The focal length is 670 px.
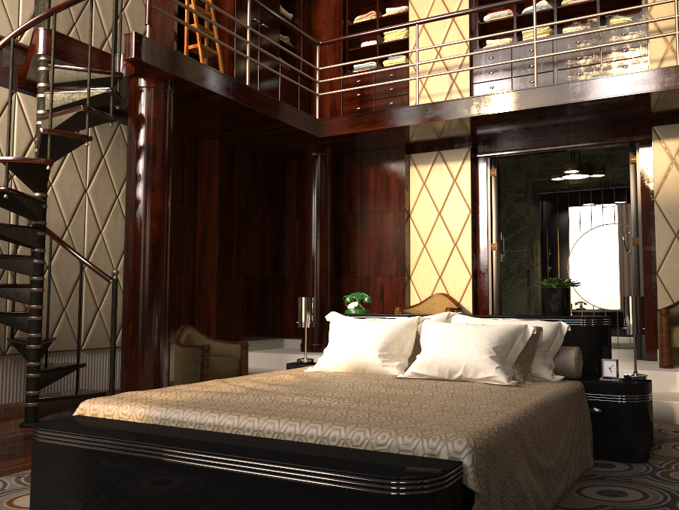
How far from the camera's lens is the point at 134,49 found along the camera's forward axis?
406 cm

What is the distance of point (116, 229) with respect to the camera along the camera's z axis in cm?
523

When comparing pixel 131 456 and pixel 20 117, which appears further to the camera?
pixel 20 117

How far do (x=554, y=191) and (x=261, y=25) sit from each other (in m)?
3.70

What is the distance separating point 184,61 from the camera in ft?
14.6

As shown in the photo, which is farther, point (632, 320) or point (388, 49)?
point (388, 49)

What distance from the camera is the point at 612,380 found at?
120 inches

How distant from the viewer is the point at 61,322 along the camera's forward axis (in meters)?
4.76

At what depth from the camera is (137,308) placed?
14.0ft

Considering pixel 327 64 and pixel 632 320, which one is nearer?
pixel 632 320

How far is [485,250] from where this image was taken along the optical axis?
19.8 feet

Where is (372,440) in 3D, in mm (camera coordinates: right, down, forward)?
(89, 497, 1789)

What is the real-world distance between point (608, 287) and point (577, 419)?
4.77 meters

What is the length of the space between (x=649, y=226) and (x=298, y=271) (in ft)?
10.6

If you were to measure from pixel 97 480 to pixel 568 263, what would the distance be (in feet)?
20.9

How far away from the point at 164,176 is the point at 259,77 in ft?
7.20

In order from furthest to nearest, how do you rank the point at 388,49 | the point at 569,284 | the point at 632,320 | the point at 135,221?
the point at 388,49 → the point at 135,221 → the point at 569,284 → the point at 632,320

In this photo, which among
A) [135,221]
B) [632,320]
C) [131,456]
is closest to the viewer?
[131,456]

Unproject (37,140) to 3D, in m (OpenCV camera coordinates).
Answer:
(-1.75, -0.66, 3.86)

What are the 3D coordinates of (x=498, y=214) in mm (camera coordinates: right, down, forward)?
(1457, -369, 6115)

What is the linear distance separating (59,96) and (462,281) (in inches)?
142

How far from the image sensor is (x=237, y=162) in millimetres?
6210

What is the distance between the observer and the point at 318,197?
625 centimetres
